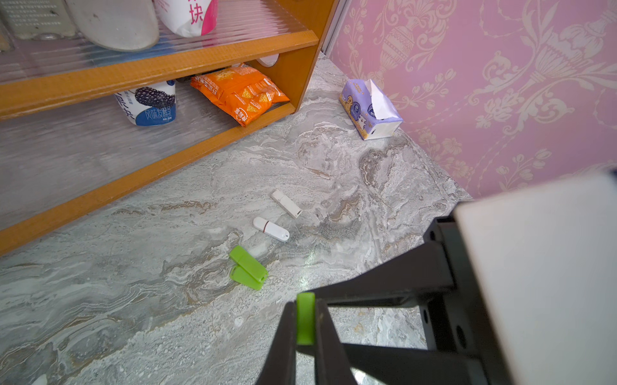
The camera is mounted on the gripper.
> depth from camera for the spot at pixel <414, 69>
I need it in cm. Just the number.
57.5
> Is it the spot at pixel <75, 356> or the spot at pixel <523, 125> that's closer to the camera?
spot at pixel <75, 356>
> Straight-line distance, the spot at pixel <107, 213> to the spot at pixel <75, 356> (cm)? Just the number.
14.2
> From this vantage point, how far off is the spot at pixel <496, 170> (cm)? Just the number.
55.0
